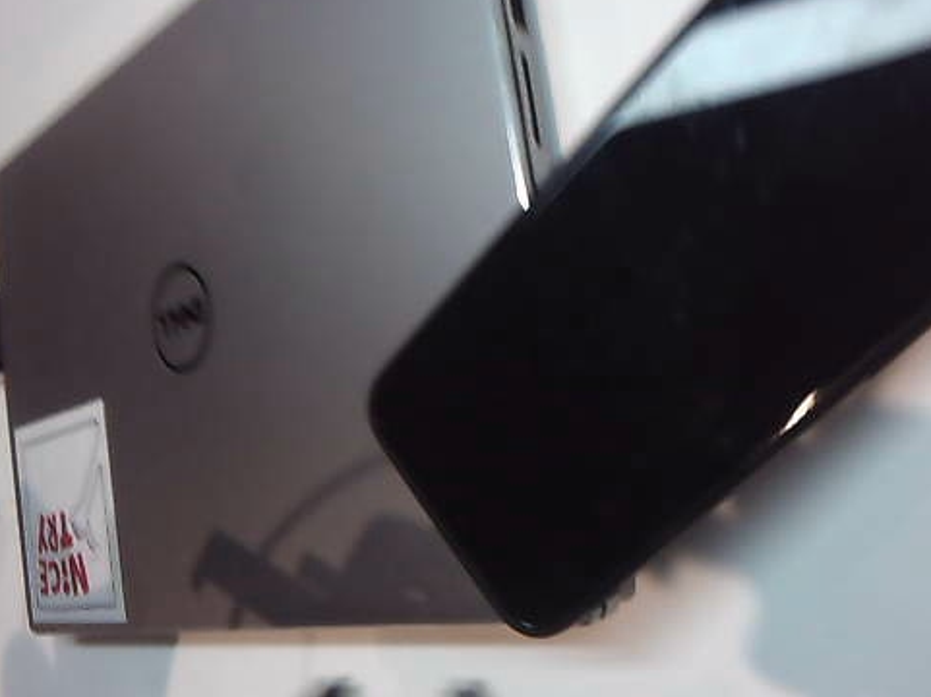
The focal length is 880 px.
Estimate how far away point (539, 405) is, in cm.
20.5
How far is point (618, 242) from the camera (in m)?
0.197
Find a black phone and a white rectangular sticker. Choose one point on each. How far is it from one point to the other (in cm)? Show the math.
Black phone: pixel (860, 124), depth ≈ 17.1 cm
White rectangular sticker: pixel (70, 531), depth ≈ 38.3 cm
Gap in the image plane ≈ 27.8 cm
Depth gap = 38.3 - 17.1 = 21.2 cm
Straight-line distance = √(gap in the image plane² + depth gap²) = √(27.8² + 21.2²) = 35.0 cm
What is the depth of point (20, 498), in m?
0.417
